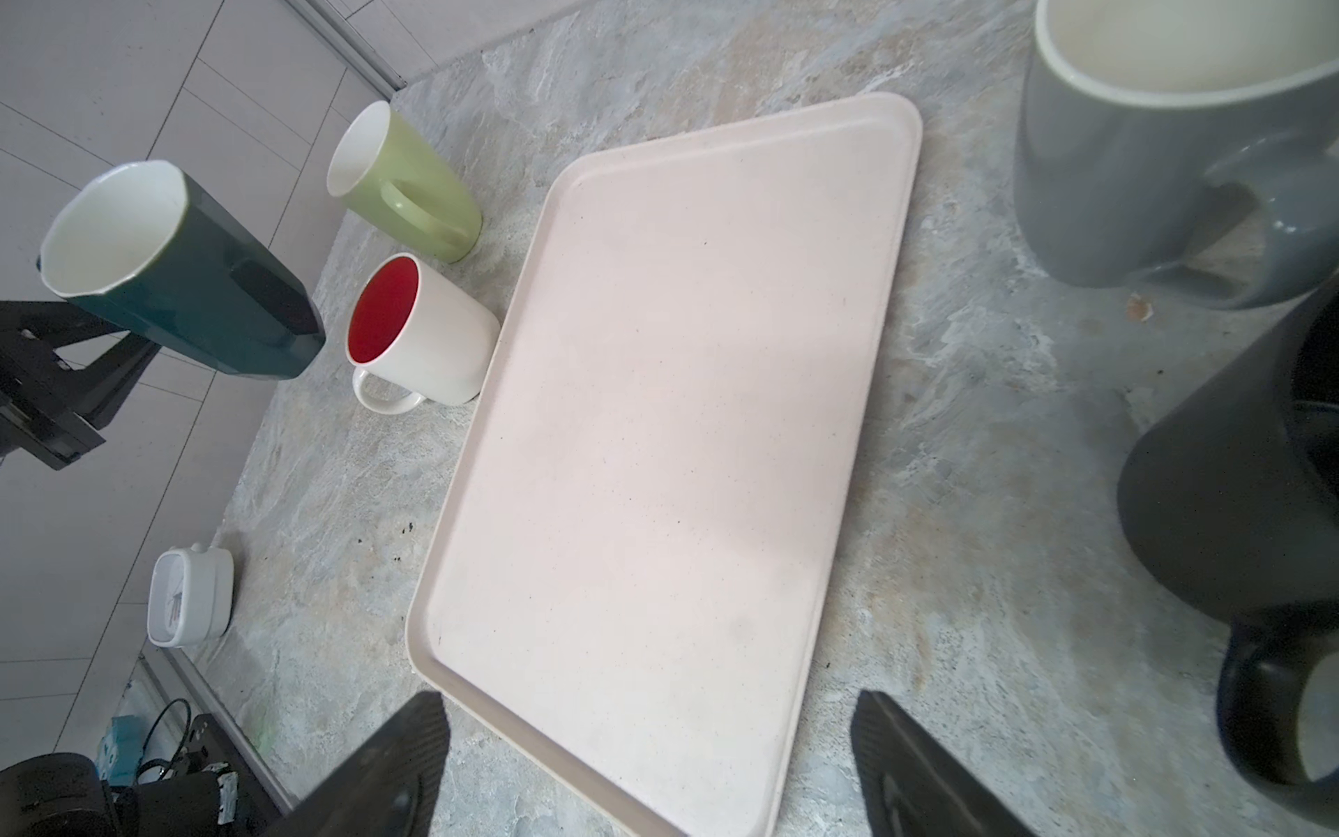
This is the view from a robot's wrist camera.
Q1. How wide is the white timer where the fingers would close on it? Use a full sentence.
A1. The breadth of the white timer is about 3.6 inches.

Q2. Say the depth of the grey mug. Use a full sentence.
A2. From the viewpoint of this photo, the grey mug is 5.4 inches away.

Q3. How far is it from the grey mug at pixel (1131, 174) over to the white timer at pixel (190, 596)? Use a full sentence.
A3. The white timer lies at a distance from the grey mug of about 28.5 inches.

